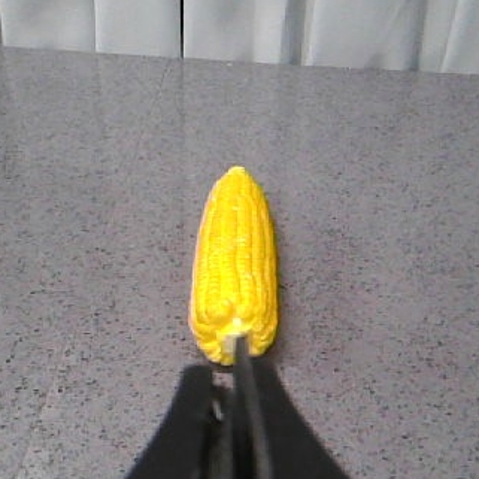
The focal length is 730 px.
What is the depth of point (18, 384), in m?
0.395
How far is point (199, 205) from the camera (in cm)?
54.1
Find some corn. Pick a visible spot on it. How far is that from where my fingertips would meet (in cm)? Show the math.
Where the fingertips would meet: pixel (235, 418), depth ≈ 11.7 cm
Corn: pixel (236, 255), depth ≈ 41.3 cm
Ahead = object depth - fingertip depth = 41.3 - 11.7 = 29.6 cm
Right of the fingertips ≈ 0.8 cm
Down from the fingertips ≈ -1.0 cm
Total distance = sqrt(ahead^2 + right^2 + down^2) = sqrt(29.6^2 + 0.8^2 + (-1.0)^2) = 29.6 cm
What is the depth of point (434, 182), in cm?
57.6
